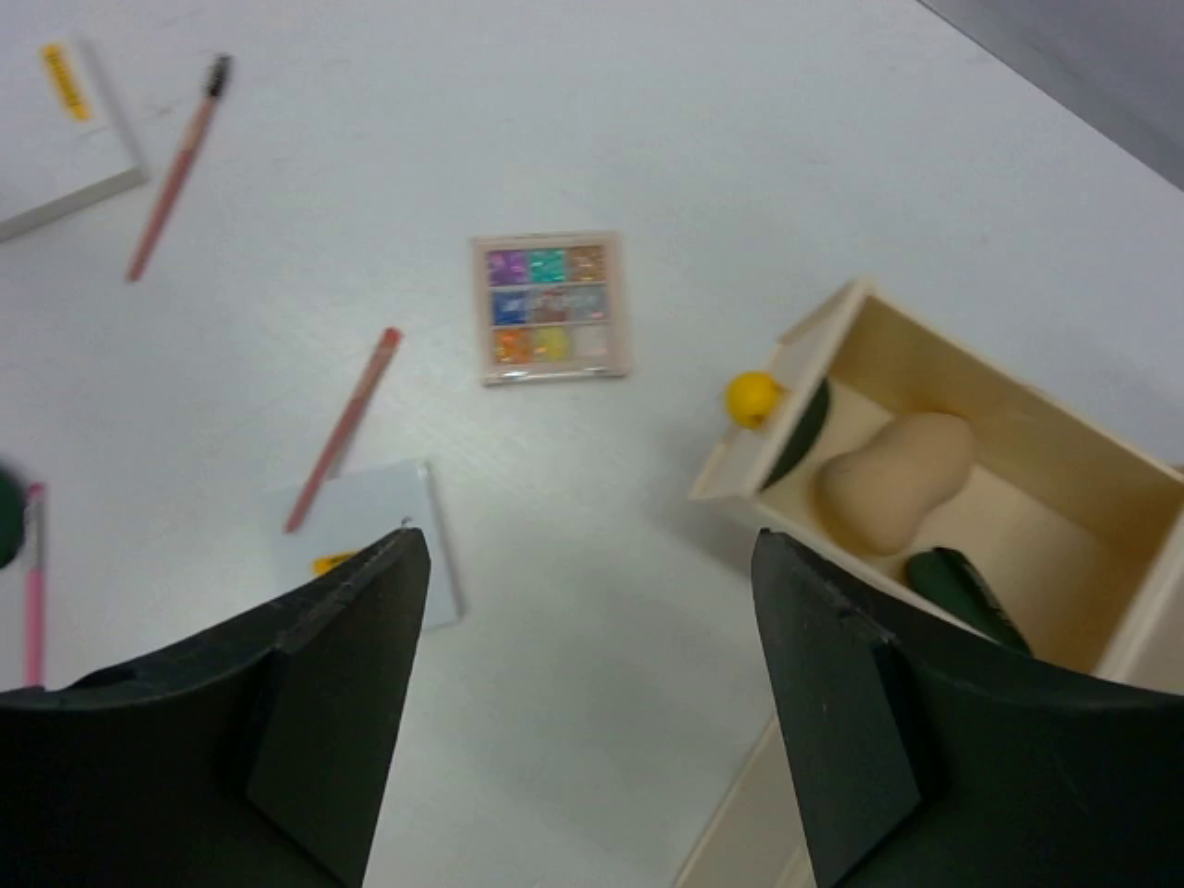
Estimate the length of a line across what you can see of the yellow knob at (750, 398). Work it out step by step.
Physical span ~ 1.7 cm
Edges: (732, 417), (771, 378)
Span in the image = sqrt((771 - 732)**2 + (417 - 378)**2) = 55 px
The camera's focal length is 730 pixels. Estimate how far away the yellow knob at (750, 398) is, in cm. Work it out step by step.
Distance from the camera = focal length * physical span / span in the image = 730 * 1.7 / 55 = 22.6 cm
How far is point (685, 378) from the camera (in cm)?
35.6
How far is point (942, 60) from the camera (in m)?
0.39
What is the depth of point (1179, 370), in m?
0.38
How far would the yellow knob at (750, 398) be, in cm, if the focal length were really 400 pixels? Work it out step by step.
Distance from the camera = focal length * physical span / span in the image = 400 * 1.7 / 55 = 12.4 cm
